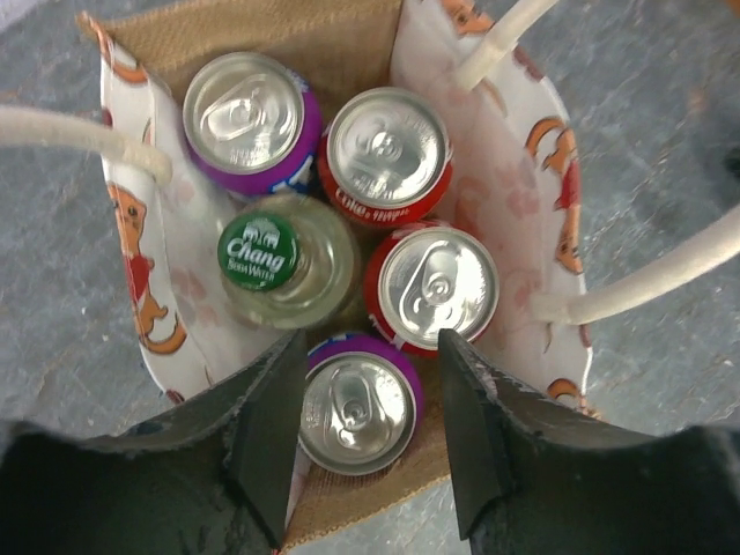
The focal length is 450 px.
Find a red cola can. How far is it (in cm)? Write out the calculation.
Pixel: (384, 149)
Edges: (337, 208), (434, 111)
Size in the image = sqrt((434 - 337)**2 + (208 - 111)**2) = 137 px
Actual size ~ 6.0 cm
Depth = focal length * actual size / size in the image = 450 * 6.0 / 137 = 19.7 cm
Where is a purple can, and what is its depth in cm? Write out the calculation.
Pixel: (250, 110)
Edges: (247, 52), (258, 195)
Size in the image = sqrt((258 - 247)**2 + (195 - 52)**2) = 143 px
Actual size ~ 6.0 cm
Depth = focal length * actual size / size in the image = 450 * 6.0 / 143 = 18.9 cm
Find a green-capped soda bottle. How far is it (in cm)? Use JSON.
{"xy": [289, 253], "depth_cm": 14.4}
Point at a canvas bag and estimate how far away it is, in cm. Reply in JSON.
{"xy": [515, 195], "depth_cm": 21.3}
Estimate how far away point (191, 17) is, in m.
0.169
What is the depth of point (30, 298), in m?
0.306
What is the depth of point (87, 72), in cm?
31.0
